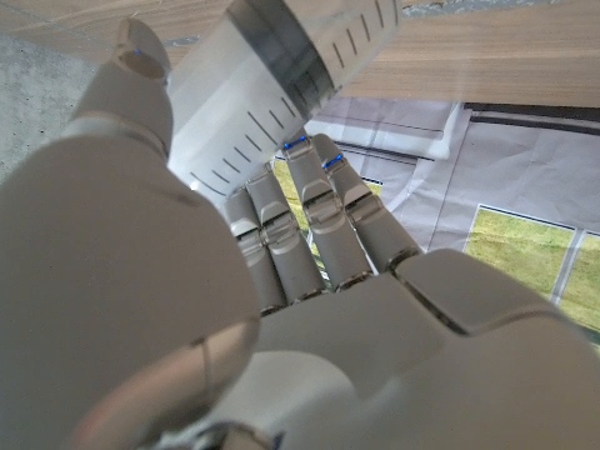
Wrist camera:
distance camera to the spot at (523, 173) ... 0.38 metres
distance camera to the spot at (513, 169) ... 0.39 metres
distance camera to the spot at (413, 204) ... 0.46 metres
